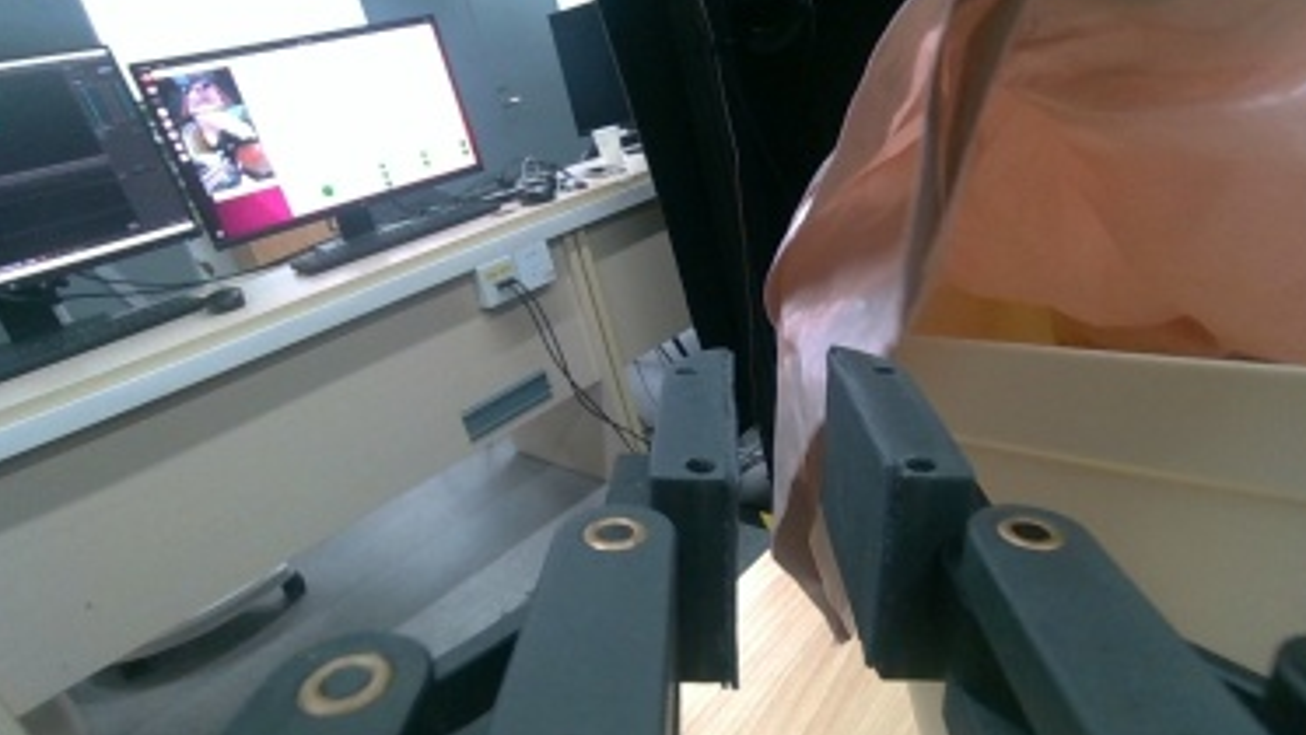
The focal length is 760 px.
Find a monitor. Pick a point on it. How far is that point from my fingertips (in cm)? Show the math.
Where the fingertips would meet: at (774, 415), depth ~ 11.2 cm
Monitor: at (309, 124), depth ~ 155.1 cm
Ahead = object depth - fingertip depth = 155.1 - 11.2 = 143.9 cm
Right of the fingertips ~ -81.5 cm
Down from the fingertips ~ -51.2 cm
Straight-line distance = sqrt(ahead**2 + right**2 + down**2) = sqrt(143.9**2 + (-81.5)**2 + (-51.2)**2) = 173.1 cm
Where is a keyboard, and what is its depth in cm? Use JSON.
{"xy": [337, 253], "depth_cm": 151.5}
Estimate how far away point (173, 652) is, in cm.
167.6
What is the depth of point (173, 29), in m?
3.78
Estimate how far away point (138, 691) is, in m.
1.57
